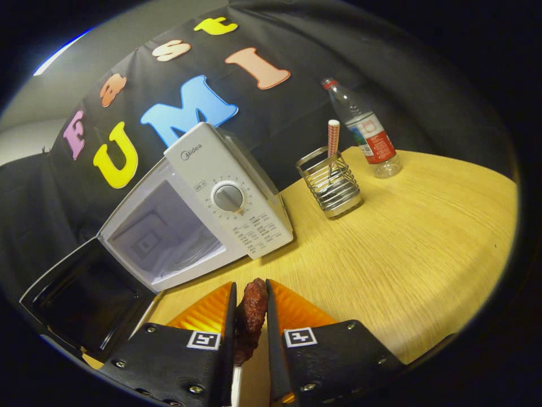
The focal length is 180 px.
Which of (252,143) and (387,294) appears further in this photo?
(252,143)

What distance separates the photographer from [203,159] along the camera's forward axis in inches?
8.19

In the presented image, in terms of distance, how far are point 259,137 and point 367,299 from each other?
58.9 cm

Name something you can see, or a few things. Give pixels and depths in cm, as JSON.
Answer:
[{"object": "worktop", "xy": [407, 237], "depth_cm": 14.8}, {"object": "dark food", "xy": [251, 316], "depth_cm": 9.3}]

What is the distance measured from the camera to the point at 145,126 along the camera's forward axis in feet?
1.823

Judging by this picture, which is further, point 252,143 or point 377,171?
point 252,143

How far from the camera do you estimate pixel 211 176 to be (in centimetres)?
21.6

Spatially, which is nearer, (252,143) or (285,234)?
(285,234)

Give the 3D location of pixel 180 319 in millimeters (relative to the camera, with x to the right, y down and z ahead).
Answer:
(-48, 74, 75)

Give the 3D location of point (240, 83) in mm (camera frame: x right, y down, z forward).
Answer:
(-94, -500, 529)

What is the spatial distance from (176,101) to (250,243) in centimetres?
66.8

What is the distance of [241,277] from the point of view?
0.267m

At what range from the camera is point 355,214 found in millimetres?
238

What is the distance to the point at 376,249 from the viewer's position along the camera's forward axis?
0.166 metres

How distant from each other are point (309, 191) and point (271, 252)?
0.188 metres

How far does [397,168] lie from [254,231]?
250 millimetres

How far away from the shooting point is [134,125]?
551mm

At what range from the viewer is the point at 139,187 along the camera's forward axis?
0.230 meters
